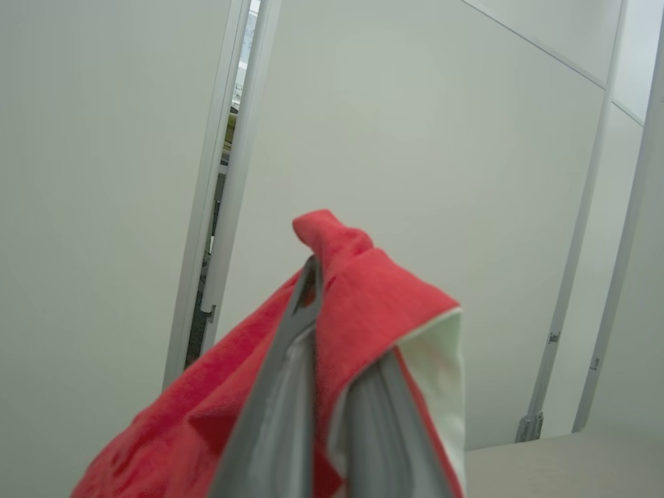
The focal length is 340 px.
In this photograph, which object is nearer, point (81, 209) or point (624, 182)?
point (81, 209)

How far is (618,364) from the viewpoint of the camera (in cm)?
86.0

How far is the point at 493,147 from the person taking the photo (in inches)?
31.54

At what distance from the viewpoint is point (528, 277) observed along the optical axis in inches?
36.89

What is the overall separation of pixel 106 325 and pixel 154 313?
2.82 inches

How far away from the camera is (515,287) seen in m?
0.923

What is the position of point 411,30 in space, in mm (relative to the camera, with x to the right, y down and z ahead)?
(157, -435, 661)

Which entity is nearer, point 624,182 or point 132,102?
point 132,102

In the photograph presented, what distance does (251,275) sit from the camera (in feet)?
2.050

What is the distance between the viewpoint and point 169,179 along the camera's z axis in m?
0.543

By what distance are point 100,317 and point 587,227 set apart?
1.202m

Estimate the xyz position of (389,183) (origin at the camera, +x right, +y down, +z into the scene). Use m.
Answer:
(0.118, -0.136, 0.705)

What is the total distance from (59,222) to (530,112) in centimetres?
100.4

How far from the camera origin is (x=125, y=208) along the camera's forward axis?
1.709 feet

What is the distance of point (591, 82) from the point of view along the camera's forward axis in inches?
35.65

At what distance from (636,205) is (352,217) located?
78.1cm
